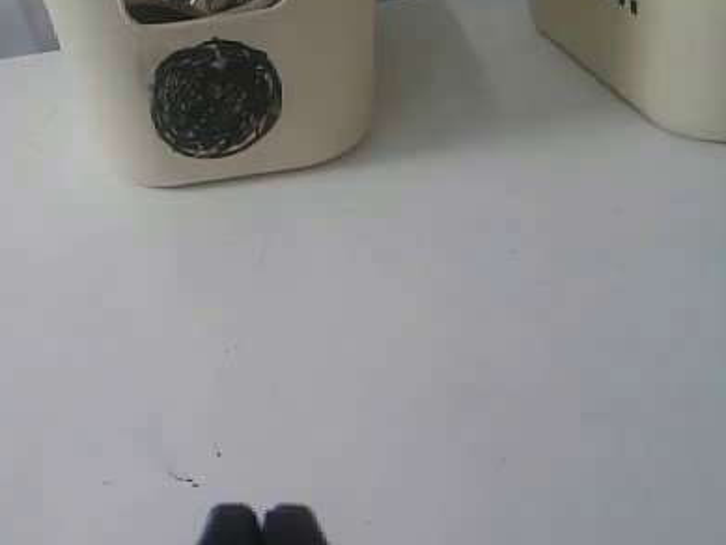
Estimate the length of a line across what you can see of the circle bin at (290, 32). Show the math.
True size ≈ 15.7 cm
Edge pixels: (64, 54), (374, 54)
Apparent size = 374 - 64 = 310 px
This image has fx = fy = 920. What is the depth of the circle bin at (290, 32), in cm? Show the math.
Distance from the camera = focal length * true size / apparent size = 920 * 15.7 / 310 = 46.6 cm
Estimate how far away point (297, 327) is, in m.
0.395
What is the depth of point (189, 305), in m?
0.420
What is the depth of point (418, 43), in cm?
63.4
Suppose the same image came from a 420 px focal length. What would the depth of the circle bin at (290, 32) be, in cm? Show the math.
Distance from the camera = focal length * true size / apparent size = 420 * 15.7 / 310 = 21.3 cm
